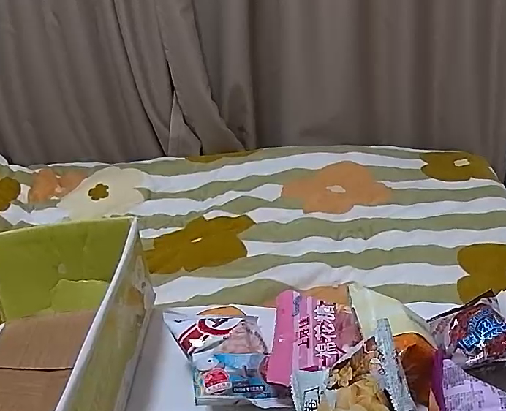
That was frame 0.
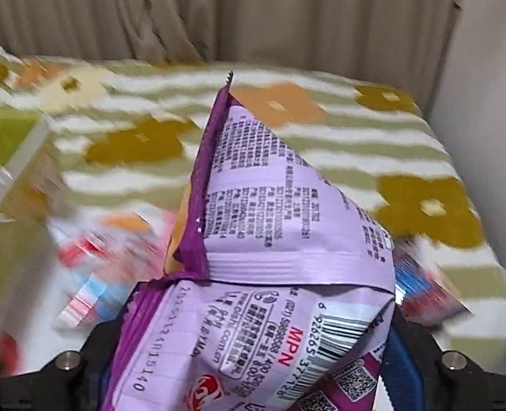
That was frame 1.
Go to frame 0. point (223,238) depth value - 1.06 m
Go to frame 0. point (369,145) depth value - 1.63 m
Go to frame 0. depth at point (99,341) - 0.37 m
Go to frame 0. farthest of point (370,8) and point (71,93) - point (71,93)
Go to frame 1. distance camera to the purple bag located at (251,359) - 0.07 m
